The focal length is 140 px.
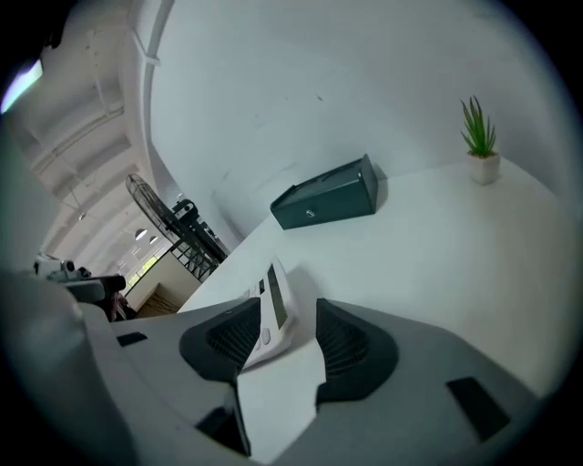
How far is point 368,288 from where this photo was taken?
0.14 meters

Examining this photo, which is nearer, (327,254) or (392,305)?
(392,305)

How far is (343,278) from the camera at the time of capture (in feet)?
0.58

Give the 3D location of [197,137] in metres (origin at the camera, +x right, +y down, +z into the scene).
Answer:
(-0.524, -0.523, 0.589)

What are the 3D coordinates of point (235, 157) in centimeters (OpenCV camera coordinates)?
(-24.7, -33.1, 54.1)

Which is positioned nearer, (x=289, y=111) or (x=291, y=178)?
(x=289, y=111)

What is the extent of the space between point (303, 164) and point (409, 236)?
356mm

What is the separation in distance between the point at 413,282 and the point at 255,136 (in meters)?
0.57

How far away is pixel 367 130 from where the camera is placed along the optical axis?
0.26 metres

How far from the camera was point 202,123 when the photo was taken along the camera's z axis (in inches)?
19.81

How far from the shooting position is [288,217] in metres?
0.35

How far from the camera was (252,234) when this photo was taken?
56.5cm

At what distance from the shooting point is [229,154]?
0.55m

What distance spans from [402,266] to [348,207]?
5.70 inches

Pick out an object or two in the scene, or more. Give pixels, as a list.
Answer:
- calculator [272,309]

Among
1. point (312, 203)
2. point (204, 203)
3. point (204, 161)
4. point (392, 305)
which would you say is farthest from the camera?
point (204, 203)

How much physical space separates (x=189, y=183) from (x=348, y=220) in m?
1.33

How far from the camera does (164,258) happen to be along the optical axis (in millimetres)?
1786
